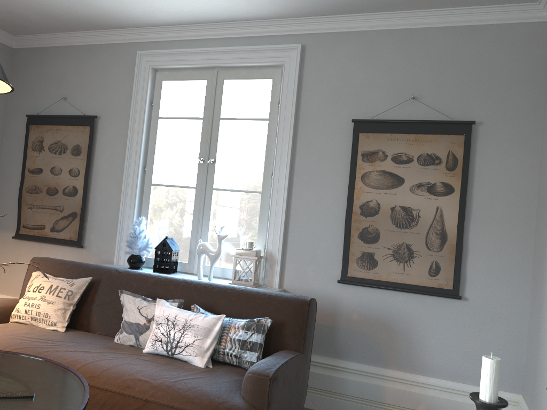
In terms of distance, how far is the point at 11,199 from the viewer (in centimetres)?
436

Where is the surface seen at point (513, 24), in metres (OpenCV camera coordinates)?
(1.53, -1.13, 3.02)

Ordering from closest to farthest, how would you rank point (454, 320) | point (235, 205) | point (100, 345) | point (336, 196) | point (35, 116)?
point (100, 345) → point (454, 320) → point (336, 196) → point (235, 205) → point (35, 116)

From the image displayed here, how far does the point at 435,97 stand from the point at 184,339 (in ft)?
7.23

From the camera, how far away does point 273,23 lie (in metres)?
3.52

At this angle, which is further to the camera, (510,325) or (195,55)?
(195,55)

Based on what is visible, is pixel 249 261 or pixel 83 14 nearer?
pixel 249 261

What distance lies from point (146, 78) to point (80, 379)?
8.56ft

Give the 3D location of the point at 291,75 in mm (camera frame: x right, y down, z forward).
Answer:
(136, -931, 3486)

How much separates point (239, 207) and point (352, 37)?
1.49 metres

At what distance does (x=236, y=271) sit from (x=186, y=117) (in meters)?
1.35

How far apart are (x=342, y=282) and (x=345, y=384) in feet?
2.22

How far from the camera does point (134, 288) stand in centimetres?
311

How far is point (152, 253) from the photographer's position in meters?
3.86

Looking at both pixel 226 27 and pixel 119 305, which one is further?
pixel 226 27

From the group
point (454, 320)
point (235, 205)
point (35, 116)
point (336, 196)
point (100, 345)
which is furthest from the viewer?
point (35, 116)

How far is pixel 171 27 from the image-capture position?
3.82 metres

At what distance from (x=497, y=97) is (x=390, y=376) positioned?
192 centimetres

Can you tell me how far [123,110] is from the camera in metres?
4.00

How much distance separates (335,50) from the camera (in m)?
3.40

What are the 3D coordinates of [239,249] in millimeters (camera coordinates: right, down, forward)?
(-244, 338, 3359)

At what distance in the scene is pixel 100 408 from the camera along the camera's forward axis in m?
2.27

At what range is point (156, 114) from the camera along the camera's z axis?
155 inches
